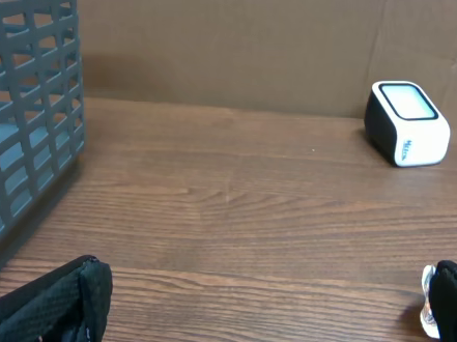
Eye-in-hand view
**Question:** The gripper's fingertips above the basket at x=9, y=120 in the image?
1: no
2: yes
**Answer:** 1

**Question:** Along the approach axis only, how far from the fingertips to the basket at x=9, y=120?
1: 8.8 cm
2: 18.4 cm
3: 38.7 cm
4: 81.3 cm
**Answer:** 2

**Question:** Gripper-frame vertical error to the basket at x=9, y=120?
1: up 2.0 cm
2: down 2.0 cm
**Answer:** 2

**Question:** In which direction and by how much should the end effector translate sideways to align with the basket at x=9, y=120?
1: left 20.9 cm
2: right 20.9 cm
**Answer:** 1

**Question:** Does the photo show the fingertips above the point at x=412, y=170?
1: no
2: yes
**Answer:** 1

